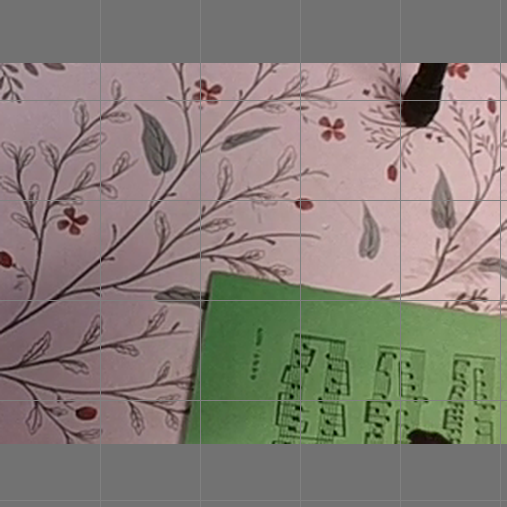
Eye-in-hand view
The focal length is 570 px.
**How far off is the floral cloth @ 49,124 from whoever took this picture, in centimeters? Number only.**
23.9

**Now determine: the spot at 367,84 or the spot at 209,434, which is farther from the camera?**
spot at 367,84

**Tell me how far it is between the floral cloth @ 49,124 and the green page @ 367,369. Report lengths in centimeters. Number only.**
17.7

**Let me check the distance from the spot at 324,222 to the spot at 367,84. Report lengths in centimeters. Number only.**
8.0

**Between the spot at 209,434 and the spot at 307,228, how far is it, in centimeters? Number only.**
9.7

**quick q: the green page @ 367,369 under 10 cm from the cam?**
no

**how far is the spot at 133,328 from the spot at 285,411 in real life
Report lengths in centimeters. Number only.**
7.1

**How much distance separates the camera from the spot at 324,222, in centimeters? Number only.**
25.6

